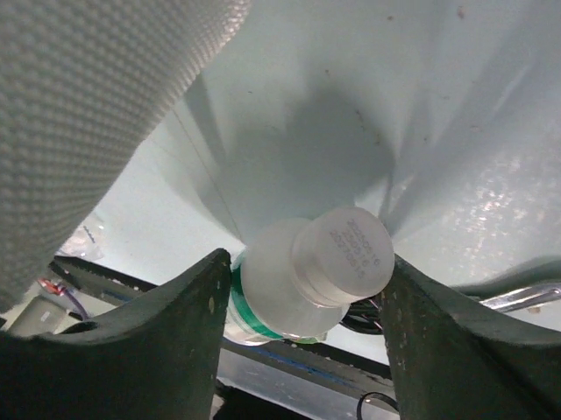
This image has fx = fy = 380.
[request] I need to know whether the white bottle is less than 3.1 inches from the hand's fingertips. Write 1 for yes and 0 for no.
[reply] 1
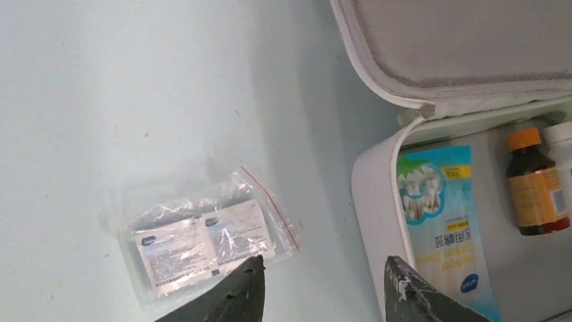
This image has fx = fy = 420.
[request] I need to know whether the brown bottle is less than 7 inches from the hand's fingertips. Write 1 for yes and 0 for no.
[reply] 0
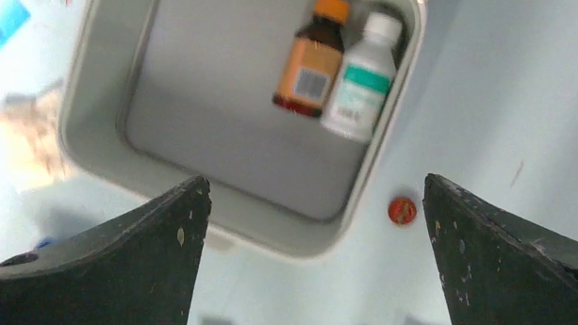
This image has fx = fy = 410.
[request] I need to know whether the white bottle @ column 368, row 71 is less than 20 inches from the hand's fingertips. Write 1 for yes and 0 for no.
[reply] 1
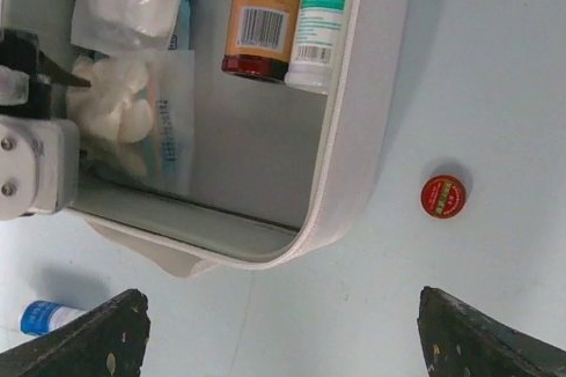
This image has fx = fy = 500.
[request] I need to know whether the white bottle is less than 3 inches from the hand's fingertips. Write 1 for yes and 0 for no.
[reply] 0
